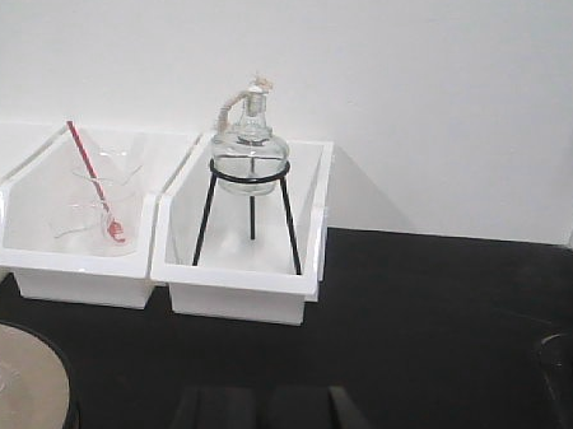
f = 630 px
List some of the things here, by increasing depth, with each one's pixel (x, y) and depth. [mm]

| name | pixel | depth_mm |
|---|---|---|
| white plastic tray | [236, 276] | 573 |
| glass alcohol burner | [248, 149] | 602 |
| red stick | [115, 229] | 730 |

